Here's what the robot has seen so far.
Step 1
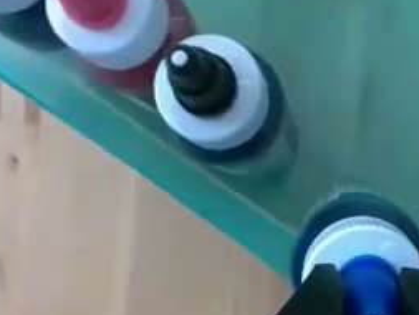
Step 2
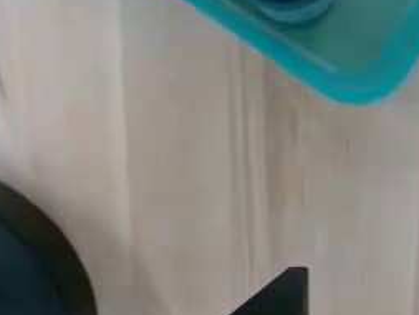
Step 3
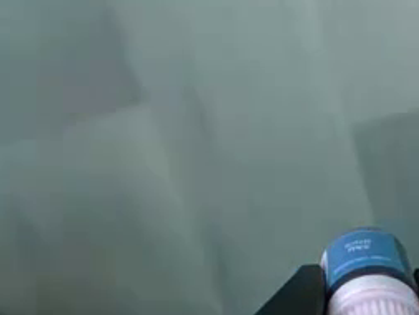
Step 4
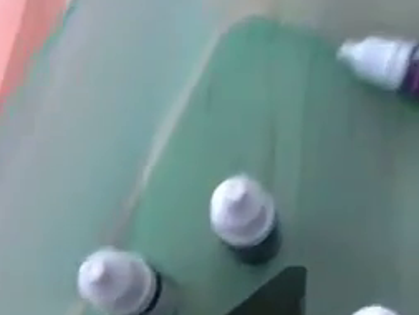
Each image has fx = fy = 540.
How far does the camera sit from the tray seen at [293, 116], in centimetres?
19.7
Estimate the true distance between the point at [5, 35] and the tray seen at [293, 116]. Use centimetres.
12.0
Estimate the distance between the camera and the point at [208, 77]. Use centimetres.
21.0
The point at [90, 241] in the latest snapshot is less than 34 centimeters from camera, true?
Yes
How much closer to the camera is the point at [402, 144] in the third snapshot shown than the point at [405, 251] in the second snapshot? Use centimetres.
11.1
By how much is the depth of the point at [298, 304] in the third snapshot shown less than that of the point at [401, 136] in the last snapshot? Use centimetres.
10.0
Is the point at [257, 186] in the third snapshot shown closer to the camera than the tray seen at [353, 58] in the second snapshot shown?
Yes
